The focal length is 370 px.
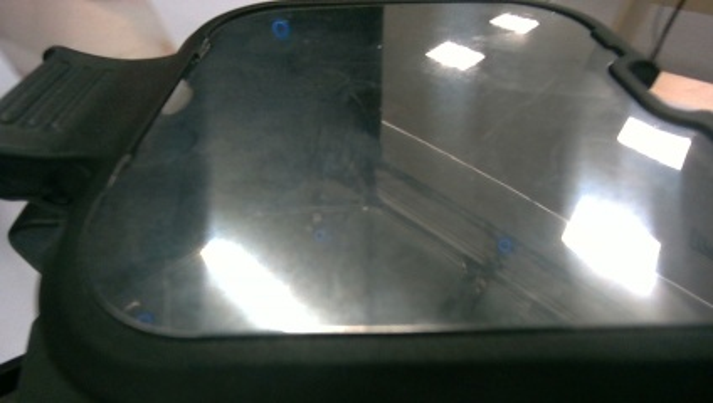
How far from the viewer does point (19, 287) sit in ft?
0.596
